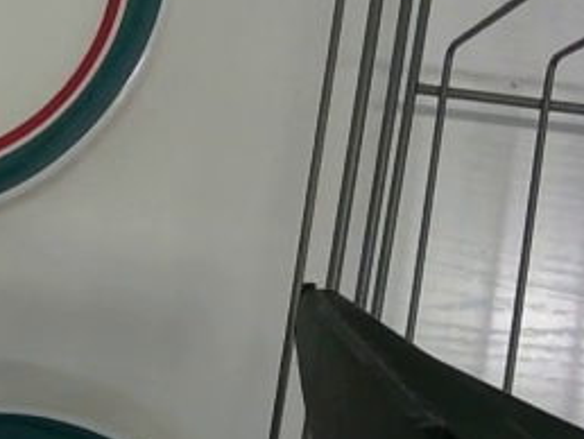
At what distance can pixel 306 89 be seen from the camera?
0.317 m

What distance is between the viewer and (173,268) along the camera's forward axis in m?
0.312

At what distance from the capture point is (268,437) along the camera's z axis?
0.304 meters

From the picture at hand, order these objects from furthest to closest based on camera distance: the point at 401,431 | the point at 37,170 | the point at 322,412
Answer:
the point at 37,170, the point at 322,412, the point at 401,431

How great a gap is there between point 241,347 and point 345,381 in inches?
7.76

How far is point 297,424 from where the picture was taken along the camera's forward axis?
30.4cm

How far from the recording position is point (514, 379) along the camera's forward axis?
30.2 cm

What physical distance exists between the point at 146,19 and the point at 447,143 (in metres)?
0.114

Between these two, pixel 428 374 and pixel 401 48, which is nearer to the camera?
pixel 428 374

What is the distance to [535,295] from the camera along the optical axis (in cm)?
30.5

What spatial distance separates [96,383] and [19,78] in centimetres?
11.6

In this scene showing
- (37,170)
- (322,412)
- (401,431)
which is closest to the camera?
(401,431)

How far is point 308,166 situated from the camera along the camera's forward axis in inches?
12.36

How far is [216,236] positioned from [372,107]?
0.070 metres

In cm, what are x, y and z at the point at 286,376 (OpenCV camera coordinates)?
(-0.3, 5.3, 30.6)

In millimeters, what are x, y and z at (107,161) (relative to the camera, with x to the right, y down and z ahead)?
(-67, -21, 319)

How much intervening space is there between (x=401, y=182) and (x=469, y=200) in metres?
0.023

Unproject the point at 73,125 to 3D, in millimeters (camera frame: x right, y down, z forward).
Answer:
(-78, -34, 310)

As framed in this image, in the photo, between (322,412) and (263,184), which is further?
(263,184)

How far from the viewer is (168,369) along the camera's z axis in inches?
12.13

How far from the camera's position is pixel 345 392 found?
11.4cm

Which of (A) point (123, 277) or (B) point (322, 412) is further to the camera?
(A) point (123, 277)
